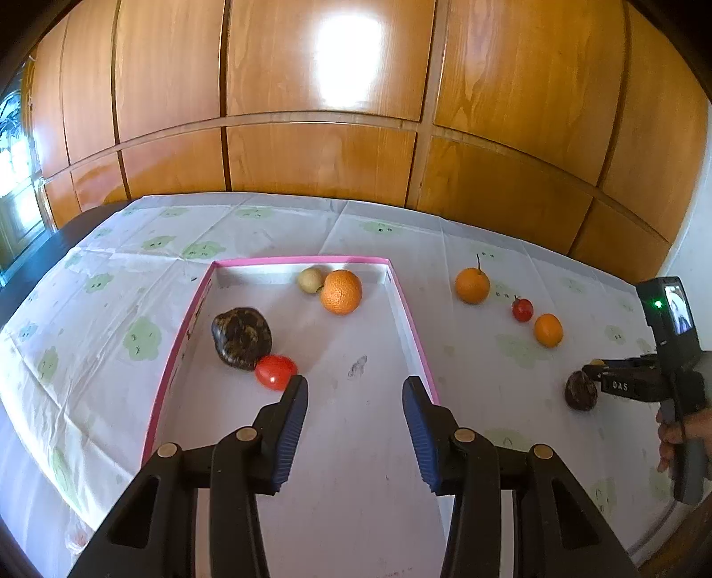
| the point at column 132, row 380 depth (from camera) | 17.6 centimetres. |
| the point at column 146, row 375 camera range | 18.3 centimetres. |
| measured depth of the point at column 264, row 226 | 36.8 centimetres. |
| camera distance the point at column 173, row 296 minus the point at column 480, row 394 | 4.8 centimetres. |
| camera-nearest of the point at column 155, row 432 and the point at column 230, row 333 | The point at column 155, row 432. |
| the point at column 264, row 226–the point at column 173, row 296 distance | 17.0 centimetres. |
